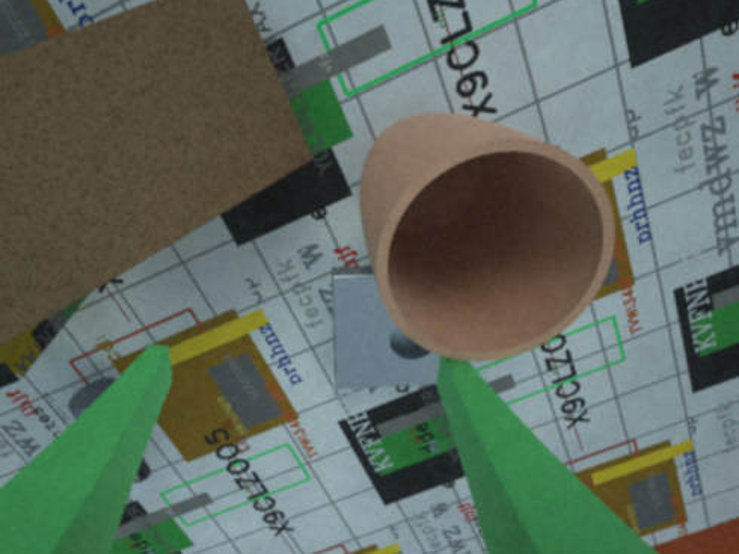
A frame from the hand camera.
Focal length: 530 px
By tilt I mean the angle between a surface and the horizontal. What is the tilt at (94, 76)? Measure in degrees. ~34°
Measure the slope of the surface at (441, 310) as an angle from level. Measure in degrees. ~89°
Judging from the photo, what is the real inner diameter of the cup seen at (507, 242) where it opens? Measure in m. ~0.060 meters
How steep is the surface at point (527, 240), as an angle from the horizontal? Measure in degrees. ~87°
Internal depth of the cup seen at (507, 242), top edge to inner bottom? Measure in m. ~0.089 meters
